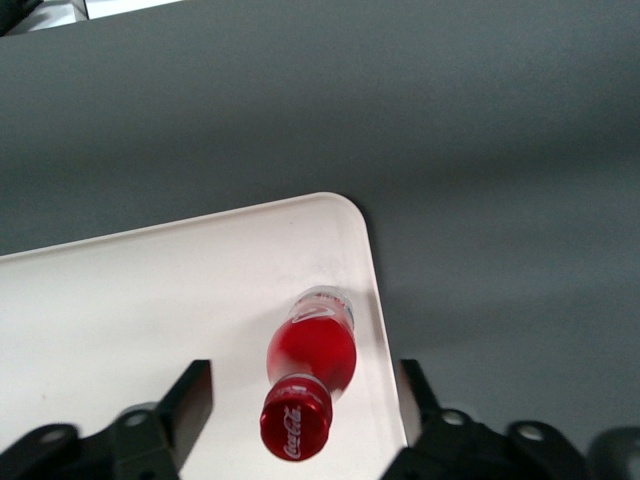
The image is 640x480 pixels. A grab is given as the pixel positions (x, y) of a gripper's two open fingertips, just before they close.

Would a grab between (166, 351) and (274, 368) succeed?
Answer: No

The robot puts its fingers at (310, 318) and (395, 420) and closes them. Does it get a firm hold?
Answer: No

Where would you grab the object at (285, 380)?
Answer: [[247, 381], [354, 404]]

